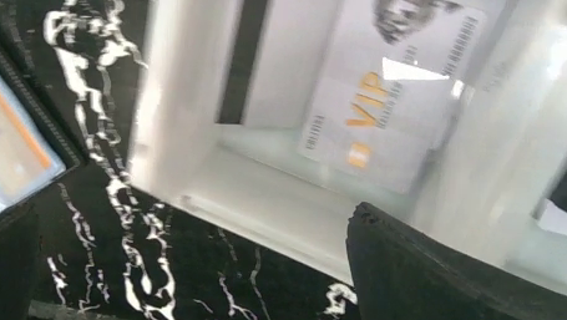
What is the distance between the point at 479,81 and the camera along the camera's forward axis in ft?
0.737

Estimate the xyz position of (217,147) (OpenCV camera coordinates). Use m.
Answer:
(-0.034, -0.006, 0.276)

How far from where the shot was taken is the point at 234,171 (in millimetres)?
266

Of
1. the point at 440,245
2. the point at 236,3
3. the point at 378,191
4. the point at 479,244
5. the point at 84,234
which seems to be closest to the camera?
the point at 440,245

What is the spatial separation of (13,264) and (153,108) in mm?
88

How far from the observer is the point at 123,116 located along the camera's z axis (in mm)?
295

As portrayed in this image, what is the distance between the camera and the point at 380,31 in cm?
22.7

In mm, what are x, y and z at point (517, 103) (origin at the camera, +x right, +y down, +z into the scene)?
(62, -15, 157)

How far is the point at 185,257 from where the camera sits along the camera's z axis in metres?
0.327

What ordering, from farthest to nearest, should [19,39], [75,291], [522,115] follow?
[75,291], [19,39], [522,115]

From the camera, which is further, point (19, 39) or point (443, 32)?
point (19, 39)

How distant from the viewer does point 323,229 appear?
0.819ft

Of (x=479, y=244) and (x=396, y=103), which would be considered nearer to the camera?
(x=479, y=244)

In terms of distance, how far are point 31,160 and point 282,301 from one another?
0.175m

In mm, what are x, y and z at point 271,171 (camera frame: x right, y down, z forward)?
(-7, 6, 274)

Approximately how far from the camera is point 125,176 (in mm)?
314

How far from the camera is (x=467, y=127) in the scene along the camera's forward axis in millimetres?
233

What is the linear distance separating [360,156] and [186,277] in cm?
14.5

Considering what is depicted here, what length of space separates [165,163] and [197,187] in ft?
0.123

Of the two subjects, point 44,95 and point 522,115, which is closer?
point 522,115

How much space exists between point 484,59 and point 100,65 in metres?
0.189

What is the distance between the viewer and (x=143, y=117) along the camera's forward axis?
19.6cm

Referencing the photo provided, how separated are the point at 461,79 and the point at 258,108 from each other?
0.276ft
